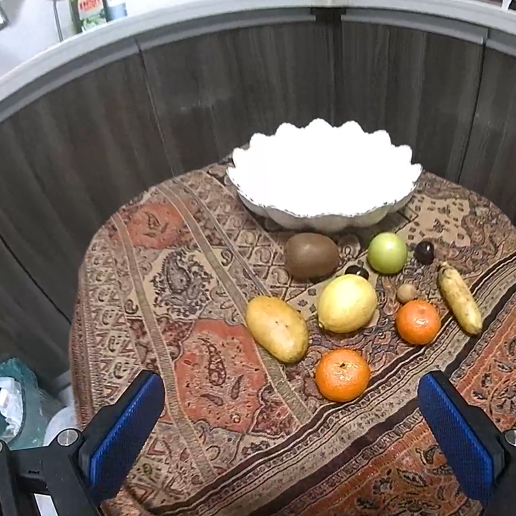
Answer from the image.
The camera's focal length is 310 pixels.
Could the gripper sweep through the whole left half of the photo and hit the green apple?
(1) no
(2) yes
(1) no

If you read the photo like a line of Hebrew text, does the lemon come after or before the middle?
(1) before
(2) after
(1) before

Which side of the small brown nut-like fruit at (406, 293) would you tap to send it toward the middle of the picture, left or right?
(1) left
(2) right
(2) right

If a push sent the small brown nut-like fruit at (406, 293) sliding toward the kiwi, which direction would it head from the camera's viewpoint, left or right?
(1) left
(2) right
(1) left

If the mango's image x-coordinate (increasing rightward) were mistakenly reported using the green apple's, would the value be too small or too large?
(1) too large
(2) too small
(1) too large

